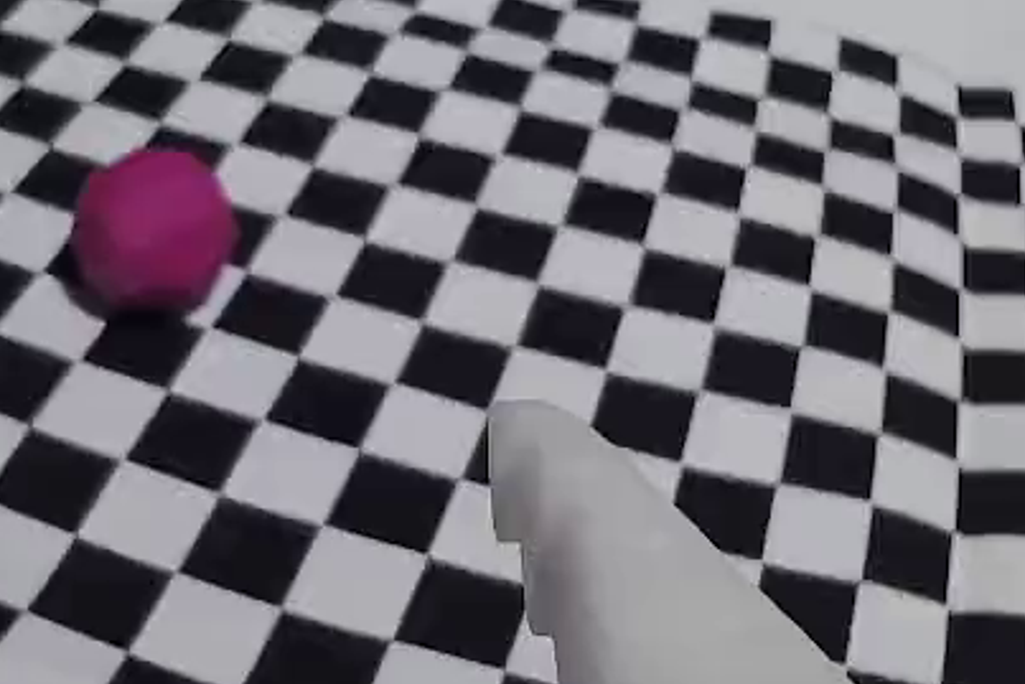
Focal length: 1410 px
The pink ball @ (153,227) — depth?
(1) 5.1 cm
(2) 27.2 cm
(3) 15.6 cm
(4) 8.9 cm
(2) 27.2 cm
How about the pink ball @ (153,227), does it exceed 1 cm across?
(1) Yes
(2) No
(1) Yes
